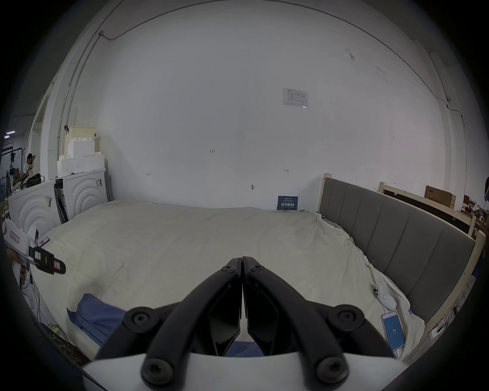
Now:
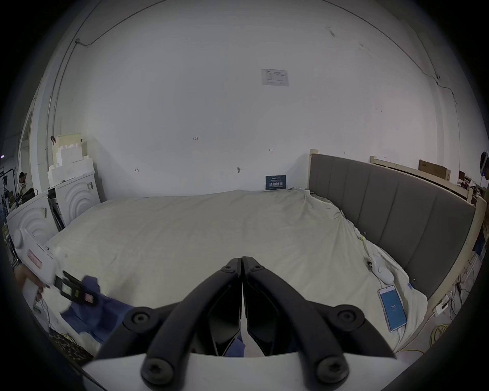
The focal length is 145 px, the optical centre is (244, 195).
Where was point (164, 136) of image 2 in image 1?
[181, 144]
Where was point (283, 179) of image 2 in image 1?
[295, 200]
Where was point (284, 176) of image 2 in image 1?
[296, 198]
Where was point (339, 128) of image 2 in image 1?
[353, 153]
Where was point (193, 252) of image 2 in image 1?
[206, 269]
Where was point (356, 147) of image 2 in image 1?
[368, 172]
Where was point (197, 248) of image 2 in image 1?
[210, 265]
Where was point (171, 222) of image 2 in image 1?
[182, 234]
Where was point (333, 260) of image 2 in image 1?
[342, 286]
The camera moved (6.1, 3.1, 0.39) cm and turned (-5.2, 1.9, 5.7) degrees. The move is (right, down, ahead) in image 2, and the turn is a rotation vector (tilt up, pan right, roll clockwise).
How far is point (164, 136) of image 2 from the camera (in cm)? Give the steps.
In image 1: (181, 144)
Lens distortion: too large to triangulate
Depth ≈ 105.5 cm
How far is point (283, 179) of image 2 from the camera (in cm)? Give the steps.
In image 1: (295, 200)
Lens distortion: small
Without the rotation = (295, 200) rotated by (5.2, -1.9, -5.7) degrees = (289, 182)
Shift in x = 289 − 283 = 6 px, too small to triangulate
Depth ≈ 121.4 cm
